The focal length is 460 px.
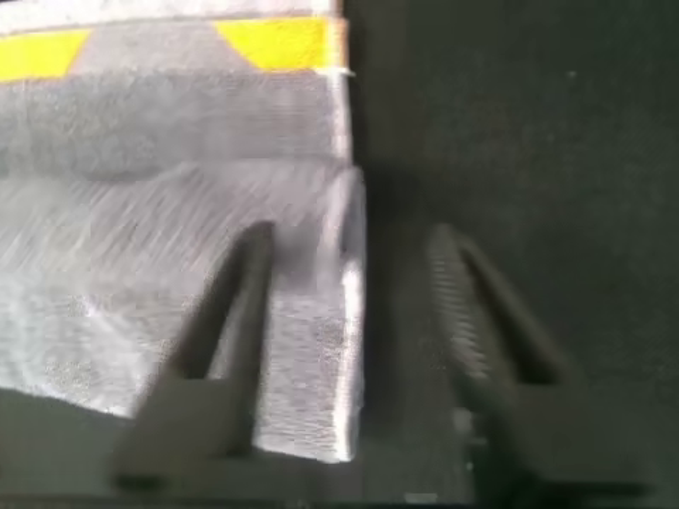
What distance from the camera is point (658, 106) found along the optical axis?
0.161 metres

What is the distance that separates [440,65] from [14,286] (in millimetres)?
214

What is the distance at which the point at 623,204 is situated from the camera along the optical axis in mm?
170

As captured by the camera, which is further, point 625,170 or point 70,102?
point 70,102

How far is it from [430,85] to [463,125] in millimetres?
19

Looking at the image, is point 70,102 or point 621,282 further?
point 70,102

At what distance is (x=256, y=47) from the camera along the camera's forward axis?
17.6 centimetres

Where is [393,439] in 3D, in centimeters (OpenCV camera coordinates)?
(2.4, 8.4, 20.9)

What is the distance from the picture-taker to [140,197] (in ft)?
0.625

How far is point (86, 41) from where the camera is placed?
7.52 inches

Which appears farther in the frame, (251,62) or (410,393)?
(410,393)

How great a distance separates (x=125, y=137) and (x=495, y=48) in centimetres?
15.6

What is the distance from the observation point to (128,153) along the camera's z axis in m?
0.200

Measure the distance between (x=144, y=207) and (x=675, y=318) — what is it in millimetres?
209

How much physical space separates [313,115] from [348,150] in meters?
0.020

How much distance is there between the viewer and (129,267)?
0.618 ft

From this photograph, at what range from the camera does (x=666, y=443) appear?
18.2cm

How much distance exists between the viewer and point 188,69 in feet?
0.607

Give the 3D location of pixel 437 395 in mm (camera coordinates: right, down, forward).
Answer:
(42, 61, 200)

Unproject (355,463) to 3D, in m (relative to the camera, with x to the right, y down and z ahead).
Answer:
(0.007, 0.098, 0.215)

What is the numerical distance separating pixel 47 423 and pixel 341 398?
18.7 cm
